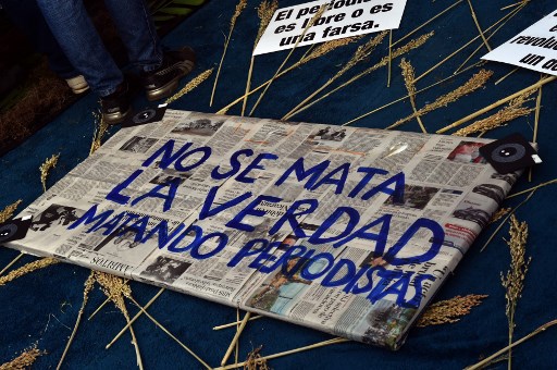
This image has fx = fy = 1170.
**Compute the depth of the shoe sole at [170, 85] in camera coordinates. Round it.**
The shoe sole at [170, 85] lies at roughly 4.6 m from the camera.

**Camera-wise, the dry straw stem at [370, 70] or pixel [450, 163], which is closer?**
Between the dry straw stem at [370, 70] and pixel [450, 163], the lens is nearest to pixel [450, 163].

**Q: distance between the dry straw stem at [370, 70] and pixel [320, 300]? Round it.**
The distance separating the dry straw stem at [370, 70] and pixel [320, 300] is roughly 1.2 m.

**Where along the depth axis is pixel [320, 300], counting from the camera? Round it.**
Pixel [320, 300] lies at roughly 3.3 m from the camera.

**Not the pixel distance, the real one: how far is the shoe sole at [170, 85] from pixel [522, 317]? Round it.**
A straight line from the shoe sole at [170, 85] to pixel [522, 317] would be 1.9 m long.

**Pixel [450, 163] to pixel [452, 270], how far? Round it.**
The vector from pixel [450, 163] to pixel [452, 270] has a length of 0.4 m.

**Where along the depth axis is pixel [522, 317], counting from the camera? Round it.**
The z-distance from the camera to pixel [522, 317] is 3.2 m.

